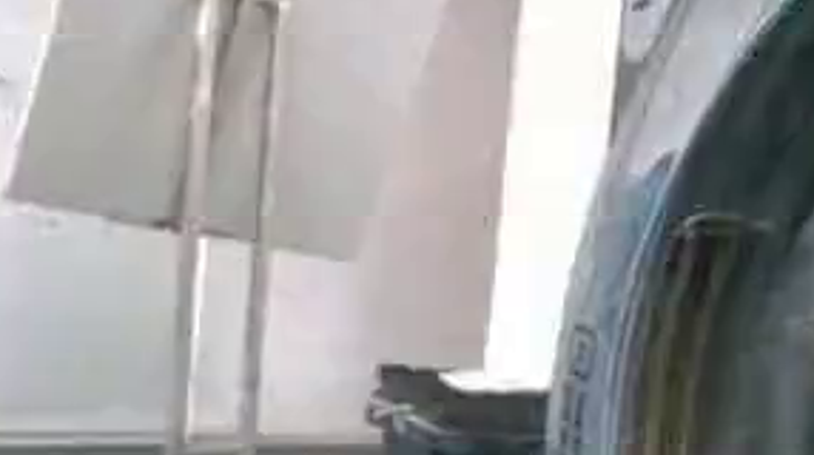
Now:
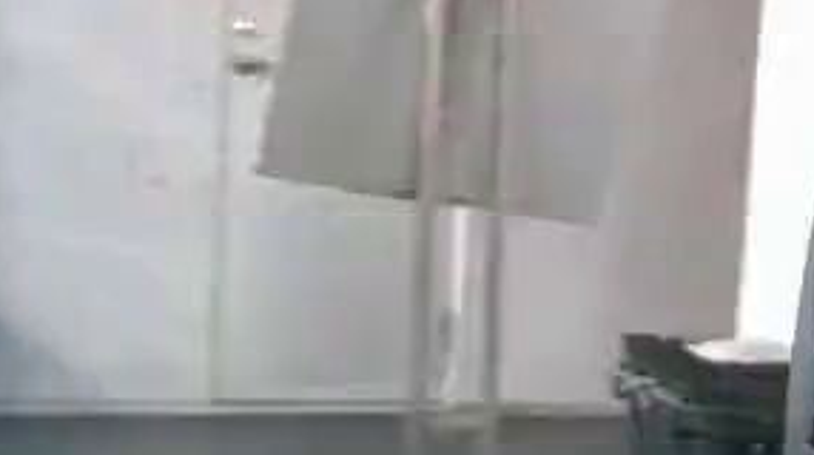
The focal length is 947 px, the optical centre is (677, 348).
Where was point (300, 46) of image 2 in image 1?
[60, 77]
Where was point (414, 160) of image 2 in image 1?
[177, 196]
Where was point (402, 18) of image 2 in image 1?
[170, 58]
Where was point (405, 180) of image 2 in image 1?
[166, 212]
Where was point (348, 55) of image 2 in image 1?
[112, 89]
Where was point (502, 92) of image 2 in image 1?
[268, 134]
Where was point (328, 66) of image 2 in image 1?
[90, 99]
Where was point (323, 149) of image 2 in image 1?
[80, 178]
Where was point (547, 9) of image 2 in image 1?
[315, 61]
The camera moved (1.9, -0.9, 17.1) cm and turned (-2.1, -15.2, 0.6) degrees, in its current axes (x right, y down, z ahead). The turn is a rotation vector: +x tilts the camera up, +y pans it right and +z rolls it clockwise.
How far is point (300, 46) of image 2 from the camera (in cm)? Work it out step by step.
Same point in image 1: (60, 77)
Lens distortion: too large to triangulate
Depth by eye ≈ 117.5 cm
